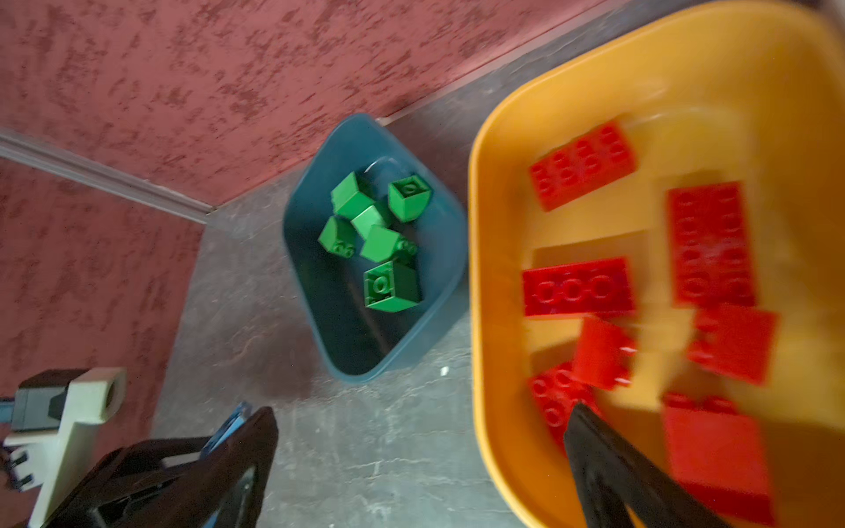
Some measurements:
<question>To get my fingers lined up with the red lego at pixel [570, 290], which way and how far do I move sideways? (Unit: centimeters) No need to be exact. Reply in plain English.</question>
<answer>Taken left-right from the claw, the red lego at pixel [570, 290] is located 10 cm to the right.</answer>
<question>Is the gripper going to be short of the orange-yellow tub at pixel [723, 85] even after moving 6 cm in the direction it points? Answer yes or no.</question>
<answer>Yes.</answer>
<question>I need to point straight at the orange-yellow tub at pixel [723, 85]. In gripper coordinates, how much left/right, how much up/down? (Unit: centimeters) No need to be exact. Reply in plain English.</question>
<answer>Aligning the claw with the orange-yellow tub at pixel [723, 85] in the gripper frame takes 18 cm to the right and 9 cm up.</answer>
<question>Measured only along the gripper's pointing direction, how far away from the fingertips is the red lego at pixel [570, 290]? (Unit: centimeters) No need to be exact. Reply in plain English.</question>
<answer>For the fingertips to be even with the red lego at pixel [570, 290], the arm must advance 10 cm.</answer>
